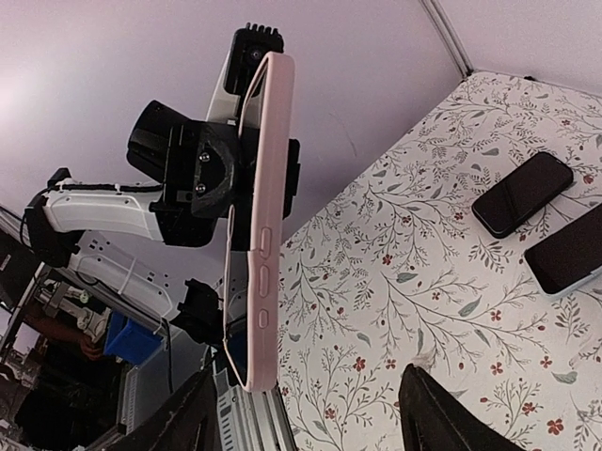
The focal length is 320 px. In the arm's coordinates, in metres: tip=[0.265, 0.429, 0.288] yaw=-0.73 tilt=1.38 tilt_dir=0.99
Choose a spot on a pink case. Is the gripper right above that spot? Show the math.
Pink case: at (277, 66)
Going straight down, the gripper lands at: (477, 446)
Gap right in the image ≈ 0.037 m, ignoring height (the point only appears left of the landing spot because of the viewpoint)
Gap up in the image ≈ 0.097 m
Image right, in the arm's axes = (cos(yaw), sin(yaw)) = (cos(-0.73), sin(-0.73)) = (0.745, -0.667)
Image up, in the arm's axes = (-sin(yaw), cos(yaw)) = (0.667, 0.745)
Move = gap right × image right + gap up × image up = 0.037 × (0.745, -0.667) + 0.097 × (0.667, 0.745) = (0.092, 0.048) m
Target = tip + move = (0.265, 0.429) + (0.092, 0.048) = (0.357, 0.477) m
Length of the move = √(0.092² + 0.048²) = 0.104 m
Lined up (within 0.02 m)? 0.104 ≥ 0.02, so no
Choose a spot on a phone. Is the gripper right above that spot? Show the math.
Phone: at (542, 178)
Going straight down, the gripper lands at: (477, 446)
Gap right in the image ≈ 0.211 m
Gap up in the image ≈ 0.265 m
Image right, in the arm's axes = (cos(yaw), sin(yaw)) = (cos(-0.73), sin(-0.73)) = (0.745, -0.667)
Image up, in the arm's axes = (-sin(yaw), cos(yaw)) = (0.667, 0.745)
Move = gap right × image right + gap up × image up = 0.211 × (0.745, -0.667) + 0.265 × (0.667, 0.745) = (0.334, 0.057) m
Target = tip + move = (0.265, 0.429) + (0.334, 0.057) = (0.599, 0.486) m
Length of the move = √(0.334² + 0.057²) = 0.339 m
Lined up (within 0.02 m)? 0.339 ≥ 0.02, so no
